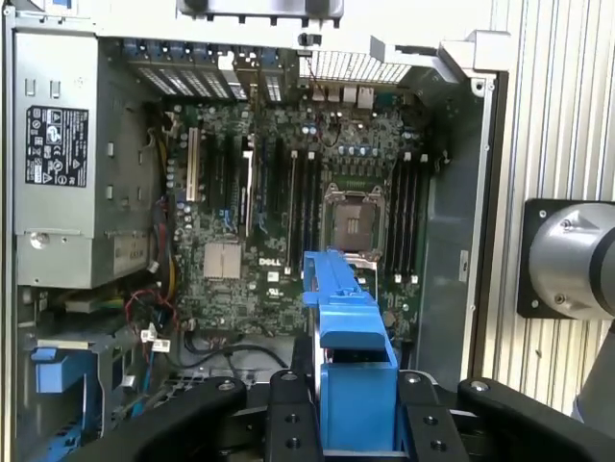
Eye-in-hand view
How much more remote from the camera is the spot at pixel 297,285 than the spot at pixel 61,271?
About 15.8 cm
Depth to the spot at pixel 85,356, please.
About 37.4 cm
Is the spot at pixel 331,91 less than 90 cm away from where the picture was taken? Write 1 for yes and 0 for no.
1
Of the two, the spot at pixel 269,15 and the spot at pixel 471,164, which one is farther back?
The spot at pixel 269,15
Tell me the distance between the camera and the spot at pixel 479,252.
About 34.2 cm
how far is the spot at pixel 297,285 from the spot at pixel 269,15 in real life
About 34.2 cm
